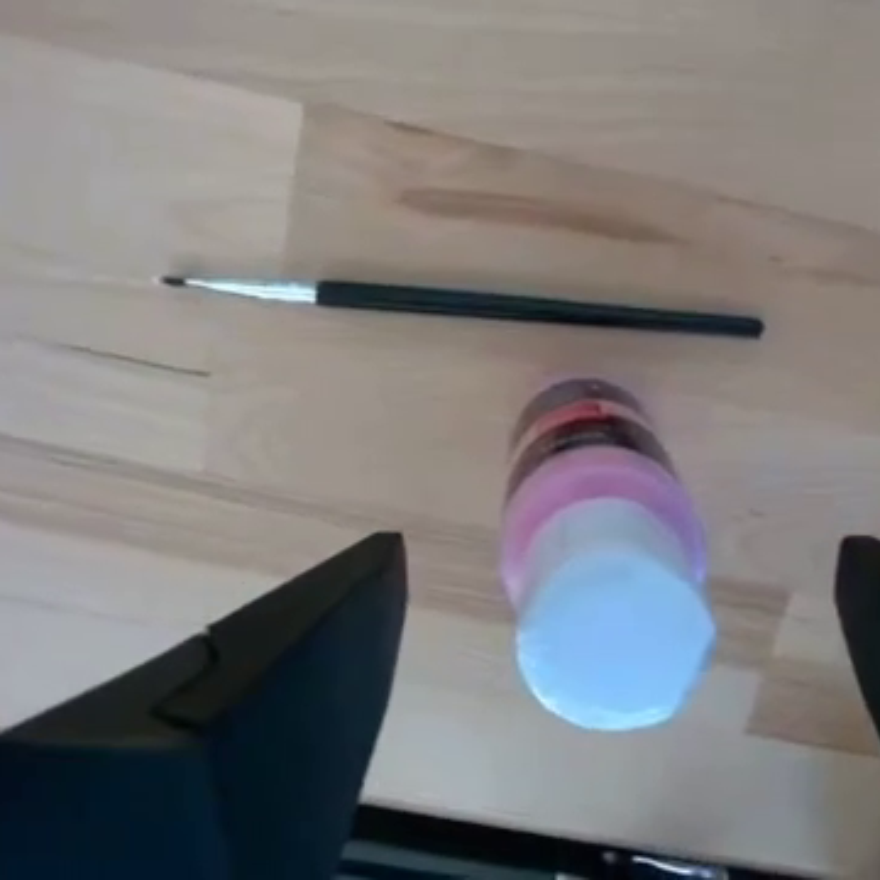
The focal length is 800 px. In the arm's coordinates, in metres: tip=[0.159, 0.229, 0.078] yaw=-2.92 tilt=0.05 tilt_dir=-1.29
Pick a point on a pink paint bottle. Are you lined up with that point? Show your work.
Pink paint bottle: pixel (607, 575)
Spot straight below the gripper: (632, 568)
Offset right in the picture: about -0.004 m
Offset up in the picture: about 0.002 m
Picture right, in the arm's axes = (cos(yaw), sin(yaw)) = (cos(-2.92), sin(-2.92)) = (-0.976, -0.220)
Picture up, in the arm's axes = (-sin(yaw), cos(yaw)) = (0.220, -0.976)
Move = offset right * picture right + offset up * picture up = -0.004 * (-0.976, -0.220) + 0.002 * (0.220, -0.976) = (0.004, -0.001) m
Target = tip + move = (0.159, 0.229) + (0.004, -0.001) = (0.163, 0.228) m
Distance to move = sqrt(0.004^2 + (-0.001)^2) = 0.004 m
Lined up (within 0.02 m)? 0.004 < 0.02, so yes
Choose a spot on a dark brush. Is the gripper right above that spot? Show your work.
Dark brush: pixel (490, 304)
Spot straight below the gripper: (632, 568)
Offset right in the picture: about -0.027 m
Offset up in the picture: about 0.022 m
Picture right, in the arm's axes = (cos(yaw), sin(yaw)) = (cos(-2.92), sin(-2.92)) = (-0.976, -0.220)
Picture up, in the arm's axes = (-sin(yaw), cos(yaw)) = (0.220, -0.976)
Move = offset right * picture right + offset up * picture up = -0.027 * (-0.976, -0.220) + 0.022 * (0.220, -0.976) = (0.031, -0.016) m
Target = tip + move = (0.159, 0.229) + (0.031, -0.016) = (0.190, 0.213) m
Distance to move = sqrt(0.031^2 + (-0.016)^2) = 0.035 m
Lined up (within 0.02 m)? 0.035 >= 0.02, so no
